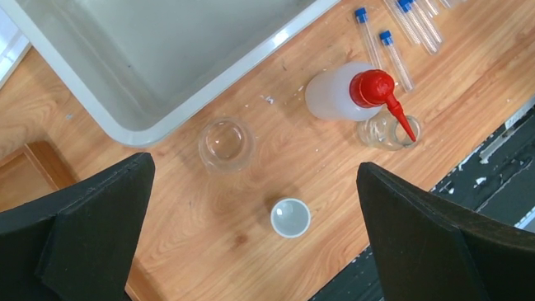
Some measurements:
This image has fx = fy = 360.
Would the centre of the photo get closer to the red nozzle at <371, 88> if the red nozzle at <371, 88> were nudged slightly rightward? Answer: no
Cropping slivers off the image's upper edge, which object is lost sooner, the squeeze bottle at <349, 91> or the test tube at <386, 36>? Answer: the test tube
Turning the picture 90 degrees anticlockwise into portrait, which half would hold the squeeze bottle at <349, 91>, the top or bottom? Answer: top
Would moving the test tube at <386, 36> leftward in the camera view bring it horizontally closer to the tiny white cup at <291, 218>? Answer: yes
